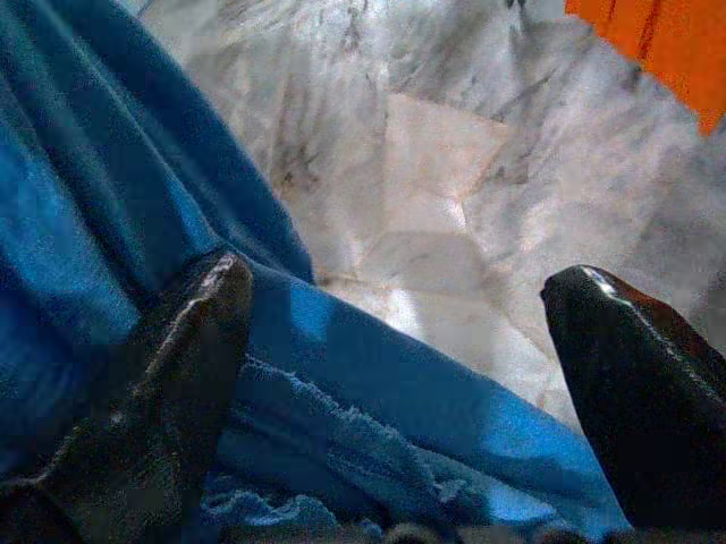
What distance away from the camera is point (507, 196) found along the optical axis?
0.819m

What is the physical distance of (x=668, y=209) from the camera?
71.3 cm

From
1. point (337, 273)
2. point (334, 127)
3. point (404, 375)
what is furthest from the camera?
point (334, 127)

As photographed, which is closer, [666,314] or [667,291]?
[666,314]

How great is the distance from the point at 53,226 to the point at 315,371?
0.057 meters

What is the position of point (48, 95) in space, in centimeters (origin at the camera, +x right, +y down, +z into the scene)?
(-6.1, -3.3, 8.8)

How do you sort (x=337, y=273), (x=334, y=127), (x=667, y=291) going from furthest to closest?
1. (x=334, y=127)
2. (x=337, y=273)
3. (x=667, y=291)

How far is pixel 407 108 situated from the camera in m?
1.011

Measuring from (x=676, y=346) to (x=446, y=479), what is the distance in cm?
5.0

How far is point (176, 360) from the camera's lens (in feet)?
0.218

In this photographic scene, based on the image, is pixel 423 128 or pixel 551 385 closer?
pixel 551 385

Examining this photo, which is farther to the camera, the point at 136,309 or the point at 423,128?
the point at 423,128

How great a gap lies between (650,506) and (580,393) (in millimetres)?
22

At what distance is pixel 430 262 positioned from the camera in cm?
81.9

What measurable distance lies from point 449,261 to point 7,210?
2.487ft

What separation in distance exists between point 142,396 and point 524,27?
1138mm

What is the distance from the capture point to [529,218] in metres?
0.786

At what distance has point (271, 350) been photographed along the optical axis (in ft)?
0.334

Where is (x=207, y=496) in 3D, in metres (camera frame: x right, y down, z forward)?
(-0.030, 0.043, 0.087)

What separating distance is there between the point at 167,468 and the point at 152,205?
0.176 ft

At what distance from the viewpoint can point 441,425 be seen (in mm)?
103

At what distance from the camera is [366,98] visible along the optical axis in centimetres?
107.4

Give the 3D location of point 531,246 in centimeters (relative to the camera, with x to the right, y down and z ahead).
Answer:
(27.9, -3.6, 76.5)
